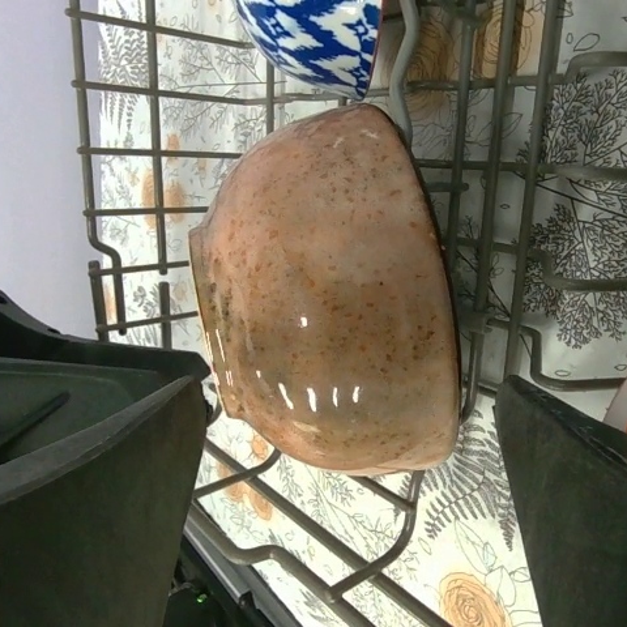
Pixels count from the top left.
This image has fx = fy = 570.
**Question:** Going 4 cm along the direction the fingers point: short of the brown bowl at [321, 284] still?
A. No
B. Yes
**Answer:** A

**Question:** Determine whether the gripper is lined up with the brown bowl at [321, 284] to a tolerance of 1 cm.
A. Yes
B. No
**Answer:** B

